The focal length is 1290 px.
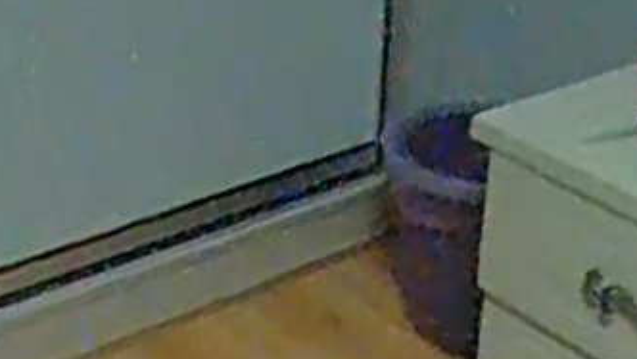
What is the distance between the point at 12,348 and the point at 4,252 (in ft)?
0.48

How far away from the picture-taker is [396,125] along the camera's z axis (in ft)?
6.04

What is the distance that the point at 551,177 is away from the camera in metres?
1.26

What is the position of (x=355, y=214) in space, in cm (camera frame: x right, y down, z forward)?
(5.4, 5.0, 185.7)

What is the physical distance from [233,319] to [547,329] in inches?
23.72

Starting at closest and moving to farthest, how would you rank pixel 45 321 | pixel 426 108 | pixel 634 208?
pixel 634 208
pixel 45 321
pixel 426 108

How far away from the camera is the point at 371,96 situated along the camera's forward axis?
183.9cm

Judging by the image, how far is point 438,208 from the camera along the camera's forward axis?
6.145 ft

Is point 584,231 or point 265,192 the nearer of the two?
point 584,231

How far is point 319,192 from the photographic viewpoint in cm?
182.0

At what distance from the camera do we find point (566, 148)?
126.7 centimetres

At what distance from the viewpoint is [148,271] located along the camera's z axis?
170.0 cm

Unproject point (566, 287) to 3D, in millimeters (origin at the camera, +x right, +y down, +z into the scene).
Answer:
(248, 107, 1276)

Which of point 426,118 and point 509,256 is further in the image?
point 426,118

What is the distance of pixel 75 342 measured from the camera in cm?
166.6

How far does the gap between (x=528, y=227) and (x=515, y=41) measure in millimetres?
451

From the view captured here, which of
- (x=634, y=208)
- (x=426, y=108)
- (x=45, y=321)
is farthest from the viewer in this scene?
(x=426, y=108)

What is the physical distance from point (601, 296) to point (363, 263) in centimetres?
67.2

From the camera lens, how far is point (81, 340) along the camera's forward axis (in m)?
1.67

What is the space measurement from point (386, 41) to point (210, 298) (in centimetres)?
42.6

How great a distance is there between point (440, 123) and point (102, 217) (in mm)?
499

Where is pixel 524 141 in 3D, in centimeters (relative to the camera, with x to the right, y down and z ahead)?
(20.7, -3.9, 128.8)

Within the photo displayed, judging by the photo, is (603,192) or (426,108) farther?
(426,108)
